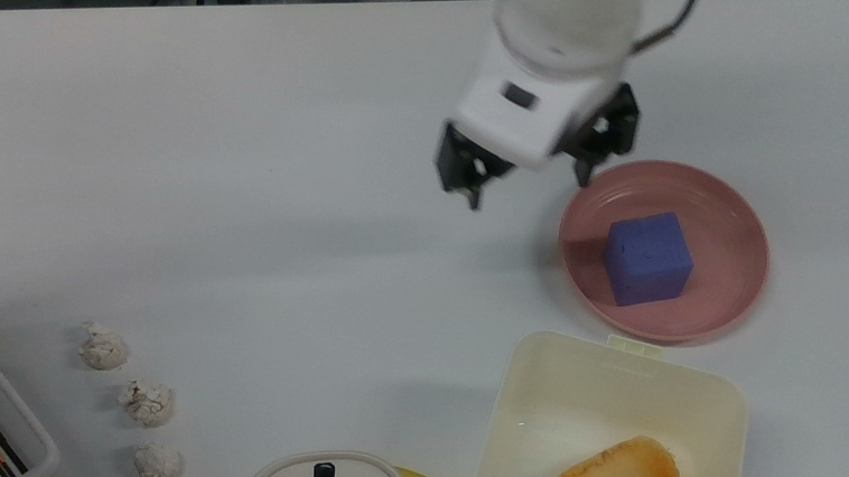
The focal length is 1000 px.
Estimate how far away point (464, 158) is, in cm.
72.7
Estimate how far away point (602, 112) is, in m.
0.726
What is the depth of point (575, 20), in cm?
55.6
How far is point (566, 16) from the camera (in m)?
0.554
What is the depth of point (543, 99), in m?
0.607
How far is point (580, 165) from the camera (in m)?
0.802
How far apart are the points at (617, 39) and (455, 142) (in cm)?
15.9
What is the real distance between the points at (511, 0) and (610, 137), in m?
0.213
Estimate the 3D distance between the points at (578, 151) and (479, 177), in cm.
7.6
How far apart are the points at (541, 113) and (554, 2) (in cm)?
7.5
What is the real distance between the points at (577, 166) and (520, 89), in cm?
21.4
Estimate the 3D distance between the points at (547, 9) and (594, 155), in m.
0.225
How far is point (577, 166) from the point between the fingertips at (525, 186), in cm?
4.4
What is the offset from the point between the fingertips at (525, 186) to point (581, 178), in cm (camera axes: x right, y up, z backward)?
4.5, 0.5, 0.8
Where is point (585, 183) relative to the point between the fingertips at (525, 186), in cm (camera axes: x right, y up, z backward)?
4.8, 0.2, 0.6
